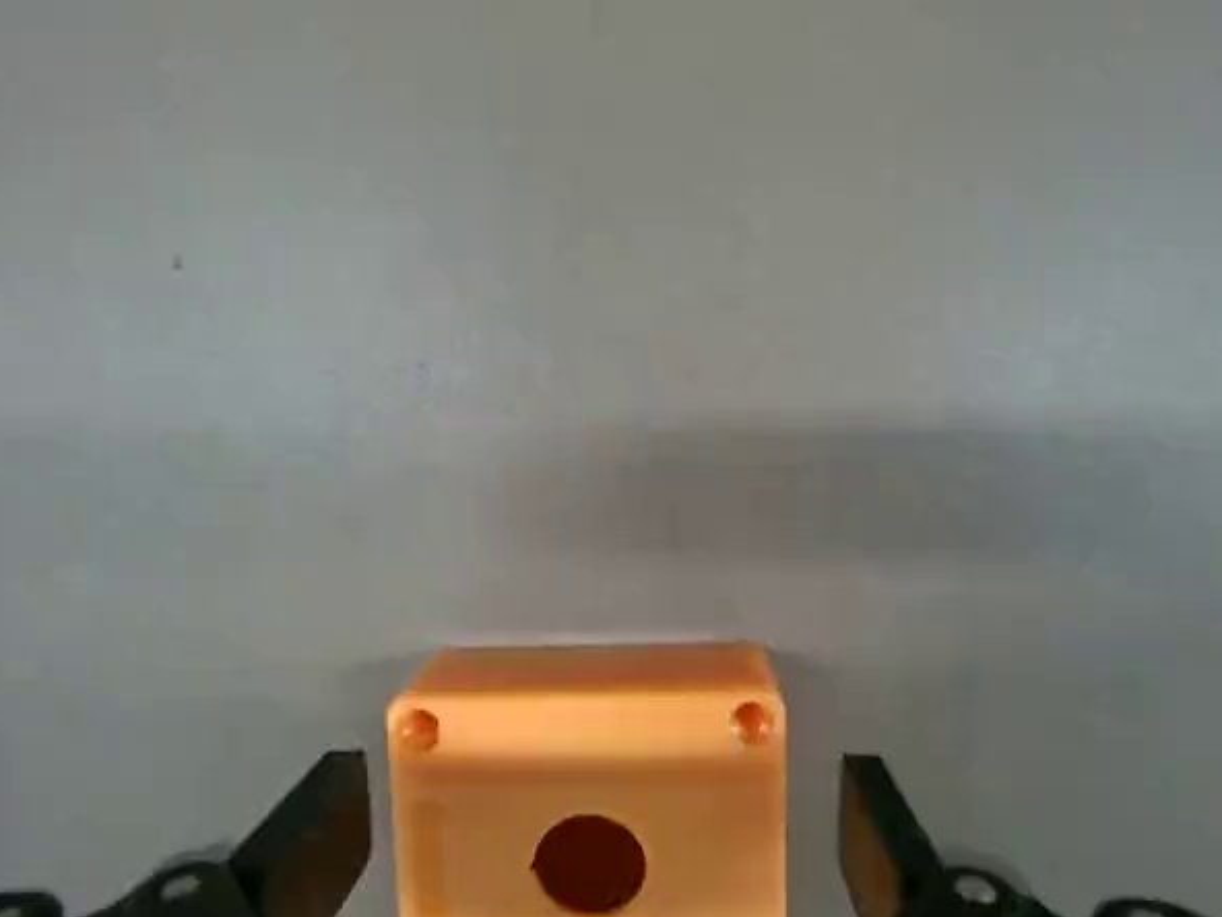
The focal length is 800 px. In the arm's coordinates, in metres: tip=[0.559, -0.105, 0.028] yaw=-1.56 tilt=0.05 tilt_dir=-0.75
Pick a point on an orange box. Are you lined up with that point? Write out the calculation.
Orange box: pixel (587, 816)
Where the gripper would land: (609, 766)
Error right in the picture ≈ -0.004 m
Error up in the picture ≈ -0.011 m
Picture right, in the arm's axes = (cos(yaw), sin(yaw)) = (cos(-1.56), sin(-1.56)) = (0.011, -1.000)
Picture up, in the arm's axes = (-sin(yaw), cos(yaw)) = (1.000, 0.011)
Move = error right · picture right + error up · picture up = -0.004 · (0.011, -1.000) + (-0.011) · (1.000, 0.011) = (-0.011, 0.004) m
Target = tip + move = (0.559, -0.105) + (-0.011, 0.004) = (0.548, -0.101) m
Distance to move = √((-0.011)² + 0.004²) = 0.012 m
Lined up (within 0.02 m)? 0.012 < 0.02, so yes
